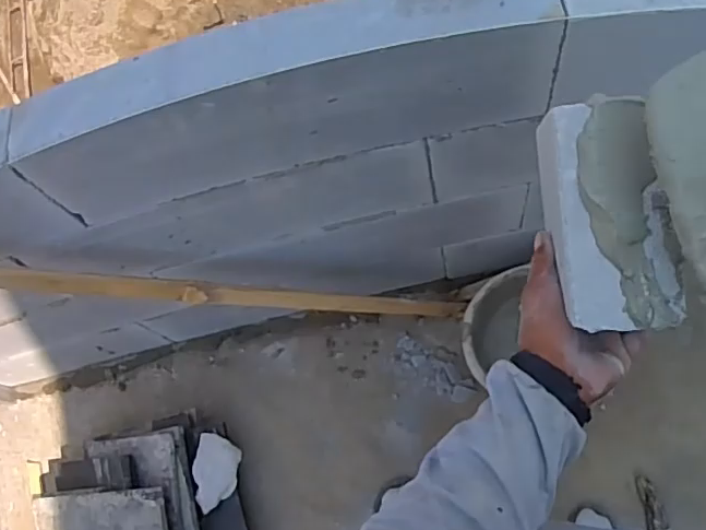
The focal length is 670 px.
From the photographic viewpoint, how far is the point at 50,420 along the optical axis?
1.487m

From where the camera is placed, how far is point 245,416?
142.8 cm

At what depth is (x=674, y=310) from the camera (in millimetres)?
386

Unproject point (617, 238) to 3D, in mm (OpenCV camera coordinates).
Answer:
(159, -17, 384)

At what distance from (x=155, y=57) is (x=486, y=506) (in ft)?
1.744

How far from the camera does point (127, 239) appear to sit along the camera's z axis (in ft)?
3.016

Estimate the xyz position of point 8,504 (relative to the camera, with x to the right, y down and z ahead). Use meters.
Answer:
(-0.940, 0.547, 1.490)

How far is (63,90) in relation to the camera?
0.668 metres

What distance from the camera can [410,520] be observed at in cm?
37.0

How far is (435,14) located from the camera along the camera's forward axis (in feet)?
2.043

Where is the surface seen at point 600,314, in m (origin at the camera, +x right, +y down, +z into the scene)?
(0.154, 0.031, 0.400)

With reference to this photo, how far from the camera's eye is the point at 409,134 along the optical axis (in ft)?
2.625

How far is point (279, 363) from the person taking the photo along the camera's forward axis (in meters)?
1.422
